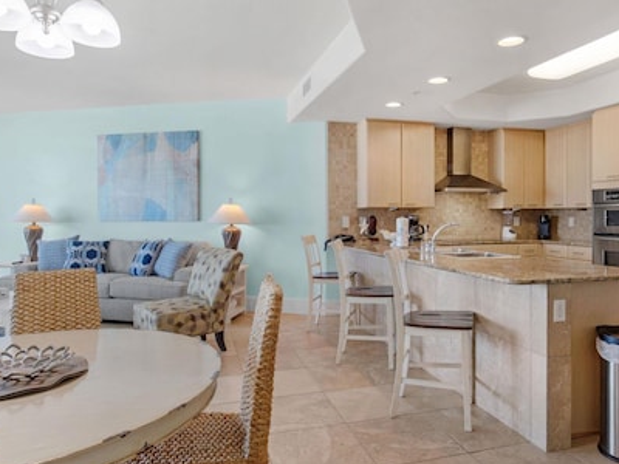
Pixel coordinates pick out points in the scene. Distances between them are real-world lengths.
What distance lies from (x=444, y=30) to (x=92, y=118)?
5.08 m

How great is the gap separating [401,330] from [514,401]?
0.73 meters

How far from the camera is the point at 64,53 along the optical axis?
235 cm

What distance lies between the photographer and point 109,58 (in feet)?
13.9

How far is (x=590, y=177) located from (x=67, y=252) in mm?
6160

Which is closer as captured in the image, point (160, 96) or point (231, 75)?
point (231, 75)

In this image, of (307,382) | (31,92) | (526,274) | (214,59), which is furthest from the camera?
(31,92)

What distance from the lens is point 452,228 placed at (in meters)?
6.09

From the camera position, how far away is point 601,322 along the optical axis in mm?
2474

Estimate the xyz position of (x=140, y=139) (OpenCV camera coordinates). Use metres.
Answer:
(-2.19, -1.20, 6.02)

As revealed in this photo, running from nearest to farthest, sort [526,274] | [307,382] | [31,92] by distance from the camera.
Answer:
[526,274] < [307,382] < [31,92]

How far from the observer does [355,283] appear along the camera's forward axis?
496cm

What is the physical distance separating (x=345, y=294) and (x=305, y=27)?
2.11 metres

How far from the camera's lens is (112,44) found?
2.27 m

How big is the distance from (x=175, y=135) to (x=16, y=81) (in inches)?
68.7

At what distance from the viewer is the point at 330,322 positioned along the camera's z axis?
17.1 ft

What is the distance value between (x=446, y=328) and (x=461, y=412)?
632 mm

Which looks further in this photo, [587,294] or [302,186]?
[302,186]

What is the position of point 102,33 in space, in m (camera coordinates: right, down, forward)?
(-0.99, -0.96, 2.22)

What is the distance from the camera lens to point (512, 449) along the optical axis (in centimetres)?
238

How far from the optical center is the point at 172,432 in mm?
1188

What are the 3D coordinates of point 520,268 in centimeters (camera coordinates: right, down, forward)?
(125, 21, 270)
